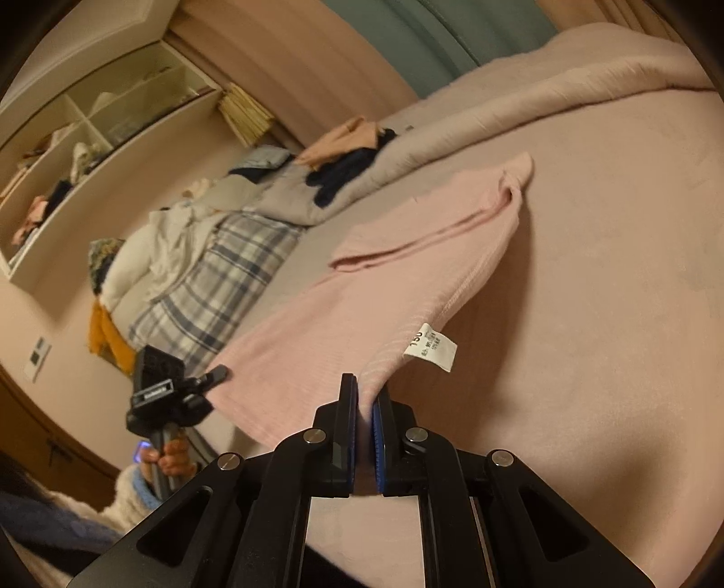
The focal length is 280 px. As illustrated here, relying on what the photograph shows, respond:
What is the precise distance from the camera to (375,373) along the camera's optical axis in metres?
0.12

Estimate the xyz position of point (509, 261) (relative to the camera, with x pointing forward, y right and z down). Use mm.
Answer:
(241, 146, -48)

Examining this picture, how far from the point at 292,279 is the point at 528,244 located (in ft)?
1.90

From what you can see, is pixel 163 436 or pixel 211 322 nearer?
pixel 163 436

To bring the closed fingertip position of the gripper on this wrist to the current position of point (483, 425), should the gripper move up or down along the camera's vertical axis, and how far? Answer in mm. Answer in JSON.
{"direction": "down", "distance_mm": 40}

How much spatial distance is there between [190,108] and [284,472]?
1.66m

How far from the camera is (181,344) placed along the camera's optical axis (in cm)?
69.9

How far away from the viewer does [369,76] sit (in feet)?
3.27

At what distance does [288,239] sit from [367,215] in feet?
1.28

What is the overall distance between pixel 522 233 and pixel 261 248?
0.79 meters

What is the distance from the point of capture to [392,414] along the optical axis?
93 mm

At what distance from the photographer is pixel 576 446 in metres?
0.11

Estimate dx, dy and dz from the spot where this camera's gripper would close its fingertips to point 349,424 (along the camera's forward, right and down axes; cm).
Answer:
(-4.1, -0.5, 0.2)

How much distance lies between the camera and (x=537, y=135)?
340mm

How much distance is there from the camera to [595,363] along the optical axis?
12.6 centimetres

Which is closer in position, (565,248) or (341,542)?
(341,542)

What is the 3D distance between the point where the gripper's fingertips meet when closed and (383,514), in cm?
11.2

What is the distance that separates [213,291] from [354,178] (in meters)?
0.54

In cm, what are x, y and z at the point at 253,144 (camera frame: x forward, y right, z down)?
(139.8, -64.8, -101.6)

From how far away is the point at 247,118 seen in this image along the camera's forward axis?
1.24 metres

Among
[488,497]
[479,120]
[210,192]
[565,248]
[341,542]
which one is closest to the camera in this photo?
[488,497]

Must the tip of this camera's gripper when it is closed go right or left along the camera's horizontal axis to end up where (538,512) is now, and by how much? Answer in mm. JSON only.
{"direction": "right", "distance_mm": 48}

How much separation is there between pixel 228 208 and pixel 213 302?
53.2 centimetres

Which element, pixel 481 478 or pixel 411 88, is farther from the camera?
pixel 411 88

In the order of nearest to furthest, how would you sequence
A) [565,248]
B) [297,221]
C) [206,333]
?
[565,248] < [206,333] < [297,221]

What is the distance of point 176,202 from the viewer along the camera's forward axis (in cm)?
113.2

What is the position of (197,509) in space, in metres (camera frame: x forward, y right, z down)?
(0.052, -0.044, 0.054)
